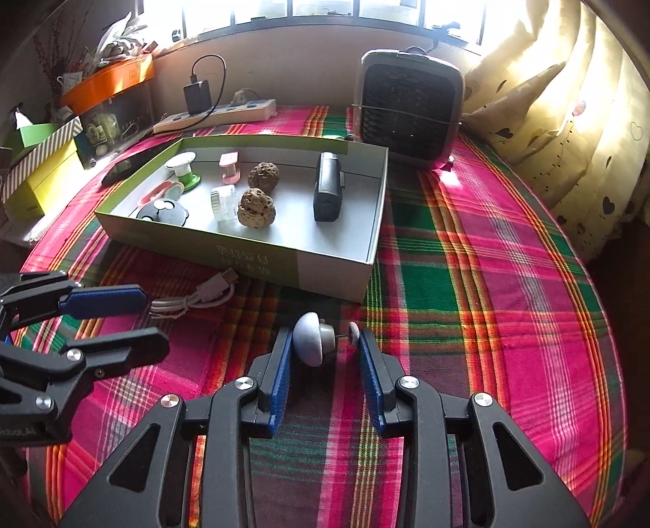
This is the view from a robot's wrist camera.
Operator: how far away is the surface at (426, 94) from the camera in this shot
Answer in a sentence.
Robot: The surface at (426, 94) sits about 186 millimeters away.
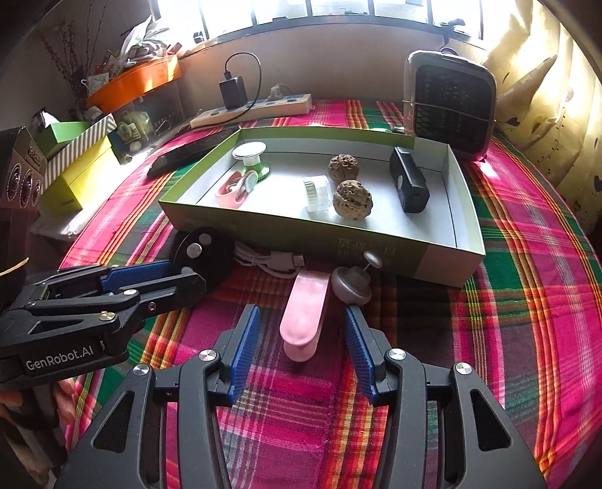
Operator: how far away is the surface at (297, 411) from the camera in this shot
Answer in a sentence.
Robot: The surface at (297, 411) sits about 97 millimeters away.
